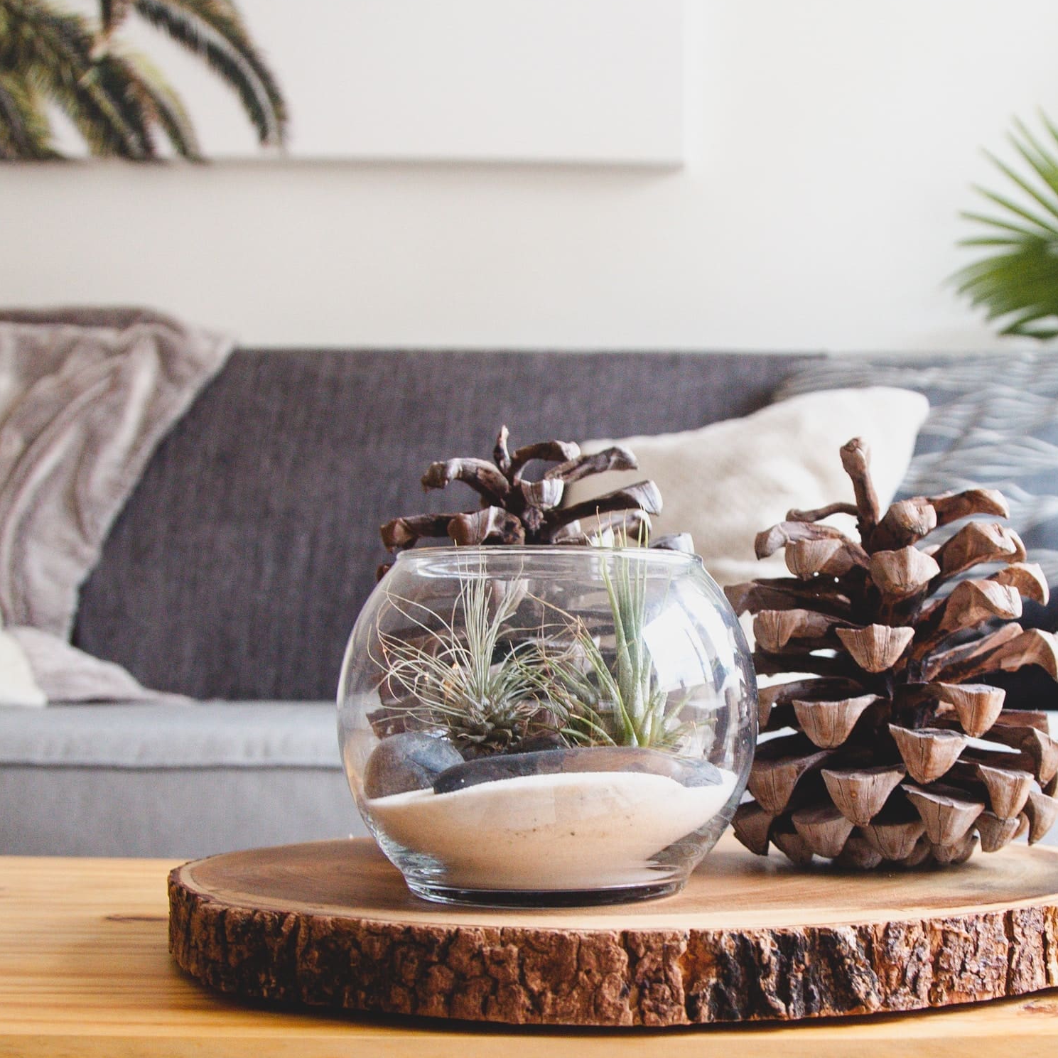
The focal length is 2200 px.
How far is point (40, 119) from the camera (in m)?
2.62
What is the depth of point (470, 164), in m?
2.63
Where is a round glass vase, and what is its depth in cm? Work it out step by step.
Pixel: (547, 721)
Opposite edges: (339, 725), (754, 717)
Apparent span = √((754 − 339)² + (725 − 717)²) = 415 px
Physical span ≈ 17.9 cm
Depth = focal length × physical span / apparent span = 2200 × 17.9 / 415 = 94.9 cm
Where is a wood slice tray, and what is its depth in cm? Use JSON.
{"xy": [660, 946], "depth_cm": 89.4}
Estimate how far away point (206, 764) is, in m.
1.54
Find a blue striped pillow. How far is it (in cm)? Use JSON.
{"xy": [1051, 443], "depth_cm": 202.5}
